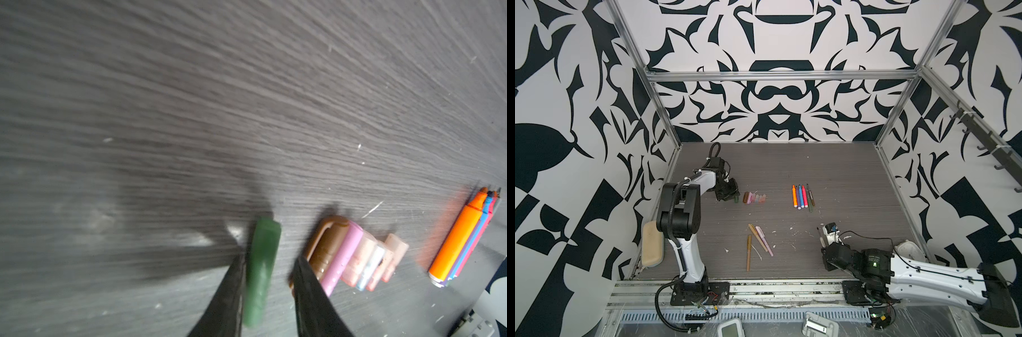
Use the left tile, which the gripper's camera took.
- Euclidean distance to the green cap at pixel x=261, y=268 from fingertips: 0.3 centimeters.
